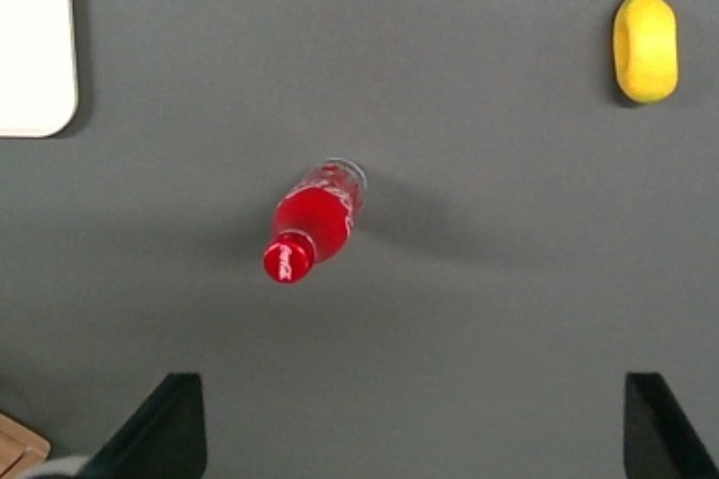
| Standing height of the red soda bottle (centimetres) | 20 |
